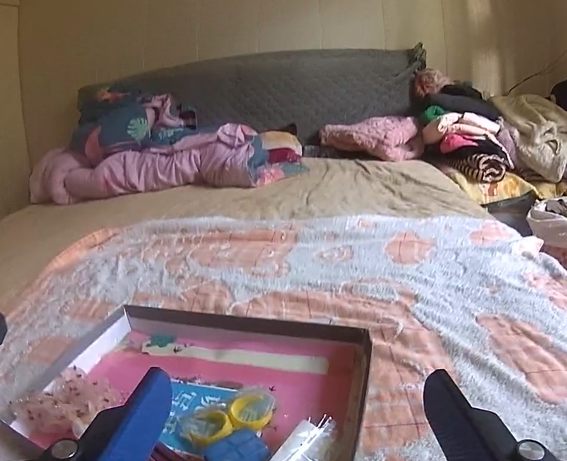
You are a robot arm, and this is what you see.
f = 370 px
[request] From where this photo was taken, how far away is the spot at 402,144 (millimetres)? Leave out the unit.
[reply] 1591
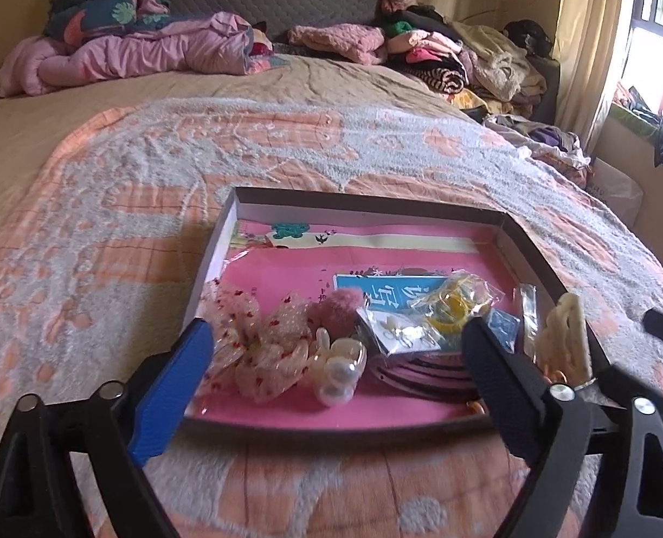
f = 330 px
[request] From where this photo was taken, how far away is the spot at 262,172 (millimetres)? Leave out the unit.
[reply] 402
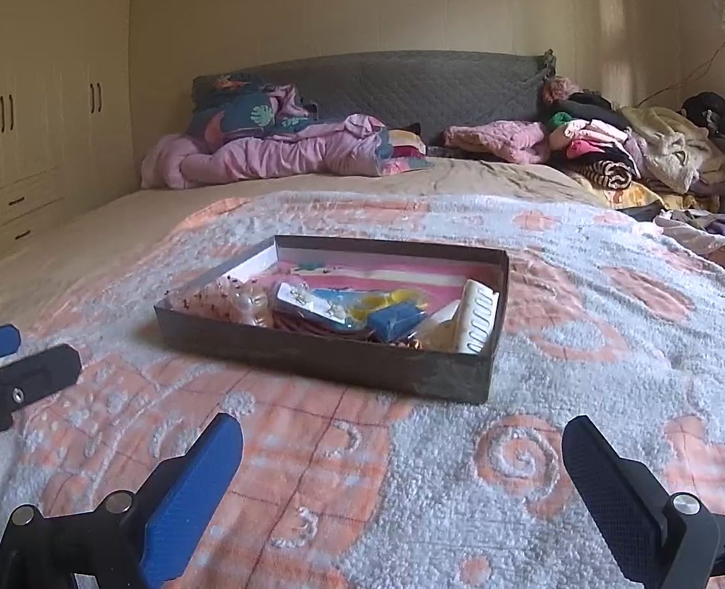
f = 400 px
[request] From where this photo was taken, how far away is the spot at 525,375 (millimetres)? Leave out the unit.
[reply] 268
